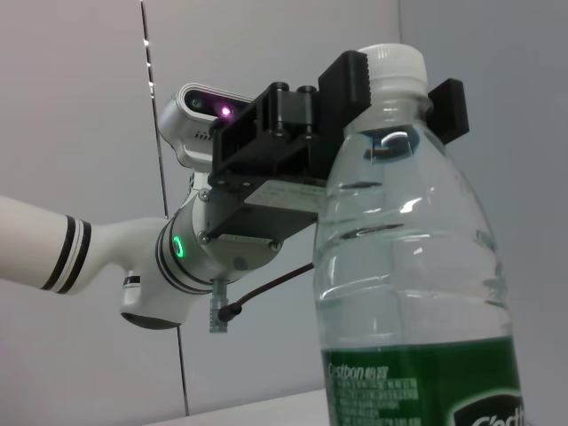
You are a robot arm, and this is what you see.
Prompt: I'm wondering how far pixel (x=201, y=325) is from pixel (x=500, y=182).
1. 43.5cm
2. 66.8cm
Response: 1.

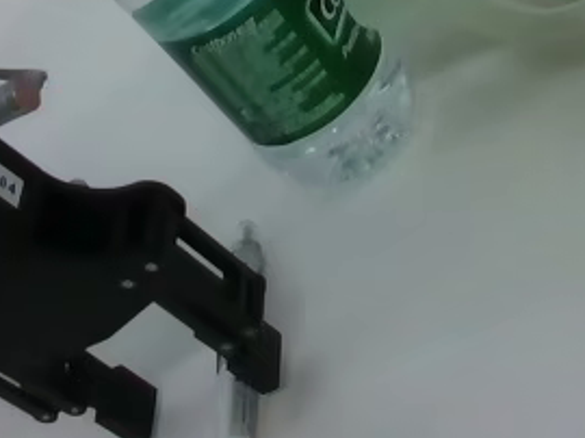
Prompt: I'm wondering how far pixel (x=120, y=96) is from pixel (x=464, y=311).
1. 16.9cm
2. 24.7cm
Response: 2.

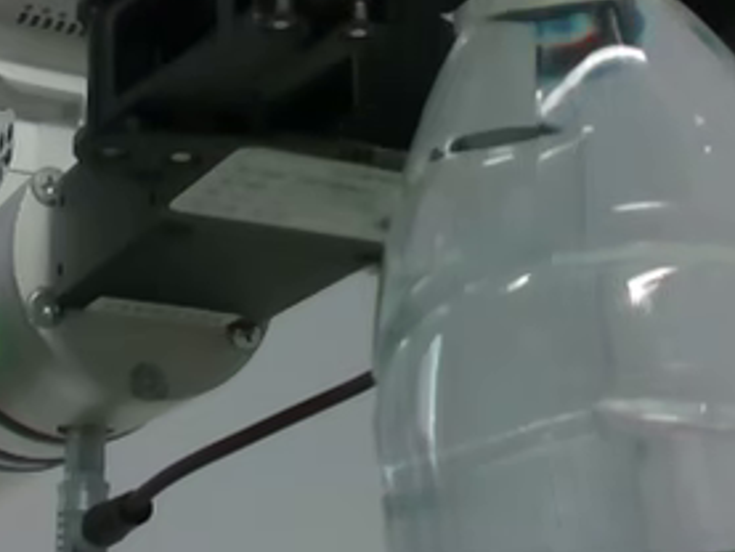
Prompt: I'm wondering how far pixel (x=367, y=476) is from pixel (x=59, y=96).
1. 78.8cm
2. 20.5cm
3. 32.1cm
4. 50.3cm
Response: 4.

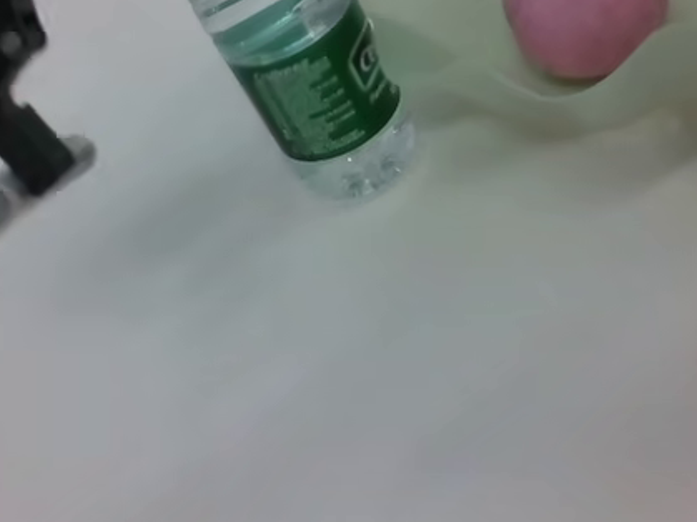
Prompt: I'm wondering how far pixel (x=403, y=83) is from pixel (x=533, y=467).
1. 17.1cm
2. 25.3cm
Response: 1.

